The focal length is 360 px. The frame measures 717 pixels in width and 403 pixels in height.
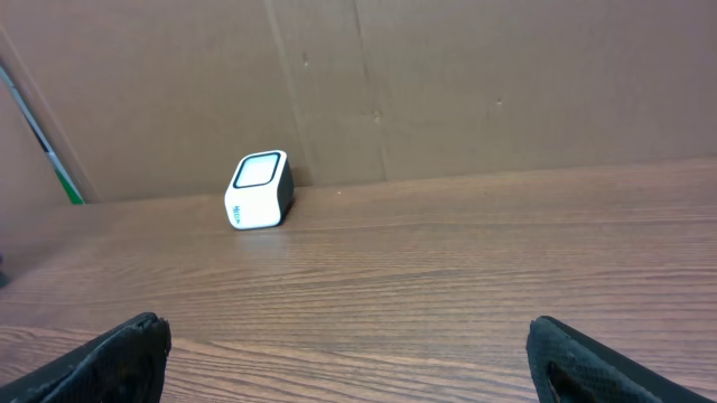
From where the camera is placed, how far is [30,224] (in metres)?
0.85

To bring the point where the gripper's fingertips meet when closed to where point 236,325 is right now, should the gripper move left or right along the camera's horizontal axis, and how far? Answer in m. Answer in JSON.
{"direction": "left", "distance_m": 0.126}

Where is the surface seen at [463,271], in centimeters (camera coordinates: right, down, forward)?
(11.6, 7.7, 38.9)

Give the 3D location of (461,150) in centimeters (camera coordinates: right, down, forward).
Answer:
(17.3, -8.1, 59.4)

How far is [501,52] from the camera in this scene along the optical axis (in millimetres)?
511

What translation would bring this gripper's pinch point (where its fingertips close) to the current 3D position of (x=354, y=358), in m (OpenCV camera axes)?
(0.000, 0.103, 0.221)

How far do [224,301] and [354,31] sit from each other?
427mm

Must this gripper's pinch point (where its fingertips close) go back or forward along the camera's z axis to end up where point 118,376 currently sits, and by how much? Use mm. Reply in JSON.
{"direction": "back", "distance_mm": 19}

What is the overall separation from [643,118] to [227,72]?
657mm

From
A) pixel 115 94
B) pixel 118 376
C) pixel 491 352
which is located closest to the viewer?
pixel 118 376

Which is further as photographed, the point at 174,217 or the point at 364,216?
the point at 174,217

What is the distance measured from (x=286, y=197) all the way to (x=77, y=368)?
0.54 m

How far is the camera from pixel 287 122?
26.08 inches

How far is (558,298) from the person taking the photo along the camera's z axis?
330 mm

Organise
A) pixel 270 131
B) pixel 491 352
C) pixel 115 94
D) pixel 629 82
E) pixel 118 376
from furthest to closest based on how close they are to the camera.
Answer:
pixel 115 94, pixel 270 131, pixel 629 82, pixel 491 352, pixel 118 376

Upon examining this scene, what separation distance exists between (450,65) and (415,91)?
0.07m

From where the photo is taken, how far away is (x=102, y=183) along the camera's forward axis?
0.91 meters

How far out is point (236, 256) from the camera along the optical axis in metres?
0.52

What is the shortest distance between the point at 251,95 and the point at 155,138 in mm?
278

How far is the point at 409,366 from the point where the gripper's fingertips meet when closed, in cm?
23.1

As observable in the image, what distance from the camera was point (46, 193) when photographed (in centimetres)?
96.4

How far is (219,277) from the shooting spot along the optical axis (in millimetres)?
476

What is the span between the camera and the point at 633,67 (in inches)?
18.69

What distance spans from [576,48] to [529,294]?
352 mm

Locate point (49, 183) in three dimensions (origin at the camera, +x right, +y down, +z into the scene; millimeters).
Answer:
(-826, -46, 971)

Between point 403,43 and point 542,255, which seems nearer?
point 542,255

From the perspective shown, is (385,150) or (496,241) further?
(385,150)
